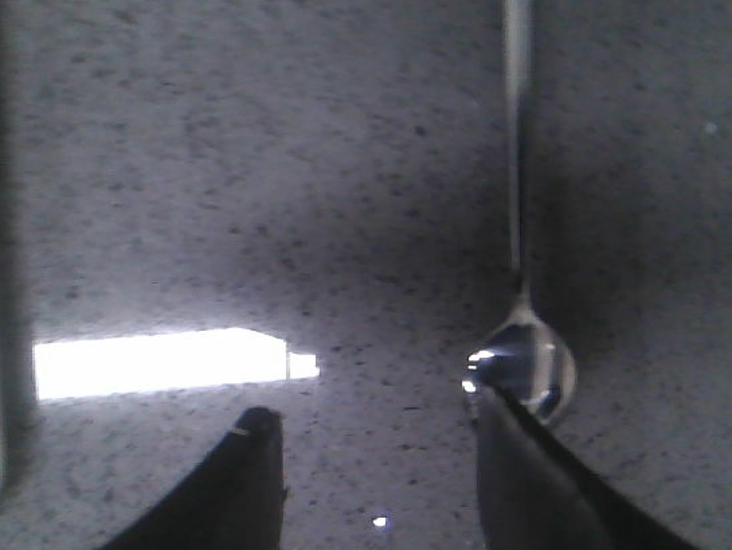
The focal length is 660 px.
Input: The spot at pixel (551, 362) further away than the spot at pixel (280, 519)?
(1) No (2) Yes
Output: 2
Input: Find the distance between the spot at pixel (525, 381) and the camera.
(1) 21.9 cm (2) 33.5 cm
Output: 1
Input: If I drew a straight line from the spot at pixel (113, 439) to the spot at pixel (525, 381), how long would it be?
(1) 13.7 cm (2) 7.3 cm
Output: 1
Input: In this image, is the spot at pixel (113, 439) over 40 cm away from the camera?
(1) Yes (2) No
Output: 2
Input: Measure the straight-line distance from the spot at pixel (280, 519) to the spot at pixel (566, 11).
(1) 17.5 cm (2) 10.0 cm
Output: 1
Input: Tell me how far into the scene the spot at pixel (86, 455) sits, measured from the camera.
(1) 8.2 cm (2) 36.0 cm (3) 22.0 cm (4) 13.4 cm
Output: 3
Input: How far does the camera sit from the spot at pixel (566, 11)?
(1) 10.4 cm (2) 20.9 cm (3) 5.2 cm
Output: 2
